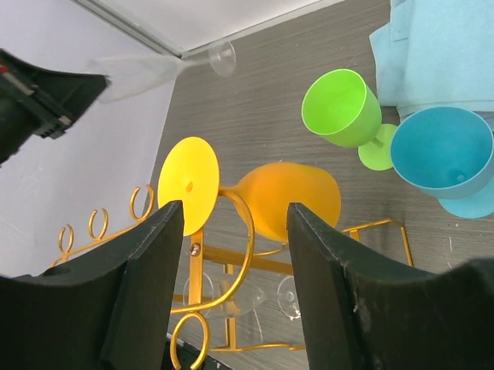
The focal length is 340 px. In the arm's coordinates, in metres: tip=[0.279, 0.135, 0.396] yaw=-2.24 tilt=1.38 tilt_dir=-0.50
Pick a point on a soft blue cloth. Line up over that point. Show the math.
Soft blue cloth: at (445, 49)
Where the gripper would land: (441, 283)
Gap right in the image: about 0.086 m
Gap up in the image: about 0.280 m
Image right, in the arm's axes = (cos(yaw), sin(yaw)) = (cos(-2.24), sin(-2.24)) = (-0.620, -0.784)
Image up, in the arm's axes = (-sin(yaw), cos(yaw)) = (0.784, -0.620)
Move = gap right * image right + gap up * image up = 0.086 * (-0.620, -0.784) + 0.280 * (0.784, -0.620) = (0.166, -0.241) m
Target = tip + move = (0.279, 0.135) + (0.166, -0.241) = (0.445, -0.106) m
Length of the move = sqrt(0.166^2 + (-0.241)^2) = 0.293 m
Already lined up (within 0.02 m)? 0.293 >= 0.02, so no
